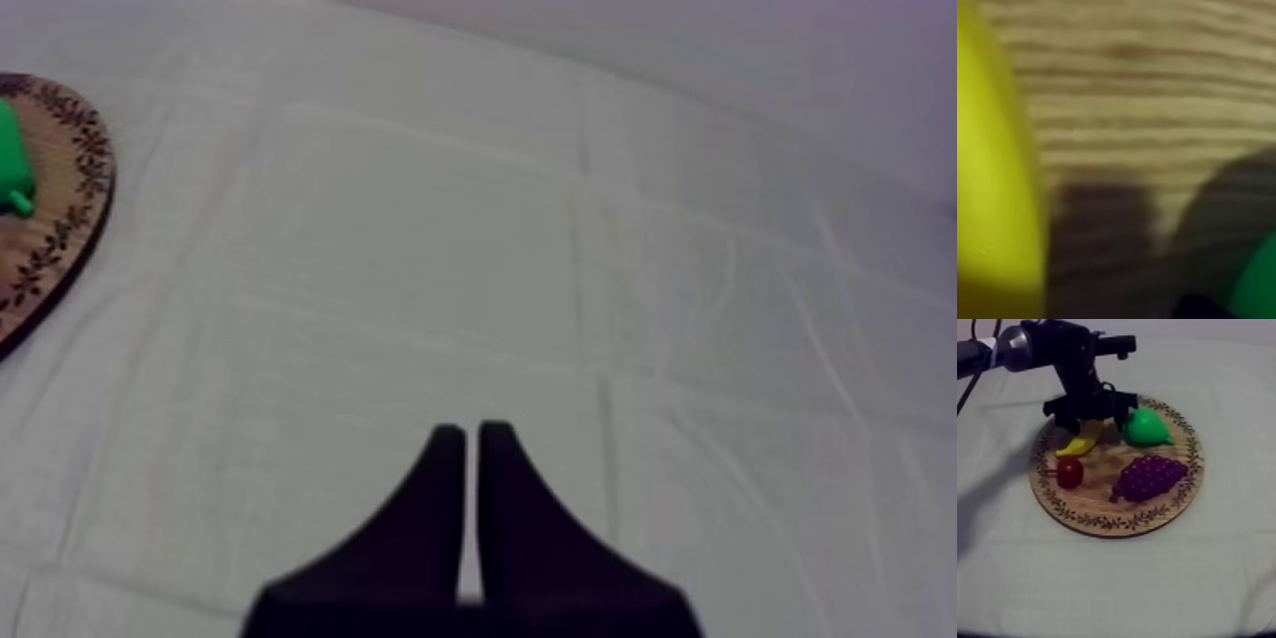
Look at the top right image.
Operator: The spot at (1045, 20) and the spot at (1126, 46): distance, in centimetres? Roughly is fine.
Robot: 2
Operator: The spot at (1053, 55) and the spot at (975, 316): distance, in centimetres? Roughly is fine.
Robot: 6
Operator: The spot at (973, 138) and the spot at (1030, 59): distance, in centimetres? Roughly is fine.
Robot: 4
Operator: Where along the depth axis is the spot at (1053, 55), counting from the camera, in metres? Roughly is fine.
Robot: 0.14
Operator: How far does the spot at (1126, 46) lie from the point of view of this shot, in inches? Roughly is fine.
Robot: 6
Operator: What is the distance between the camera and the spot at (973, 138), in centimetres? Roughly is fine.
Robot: 10
